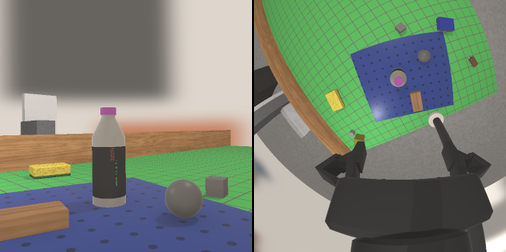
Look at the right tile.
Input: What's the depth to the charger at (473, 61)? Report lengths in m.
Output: 0.379 m
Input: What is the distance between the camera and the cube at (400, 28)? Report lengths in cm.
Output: 36.5 cm
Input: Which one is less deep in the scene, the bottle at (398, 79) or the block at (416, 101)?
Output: the bottle
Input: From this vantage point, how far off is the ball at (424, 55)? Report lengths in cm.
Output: 39.8 cm
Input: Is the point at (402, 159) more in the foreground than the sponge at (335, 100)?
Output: no
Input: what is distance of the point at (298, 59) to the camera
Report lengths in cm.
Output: 50.9 cm
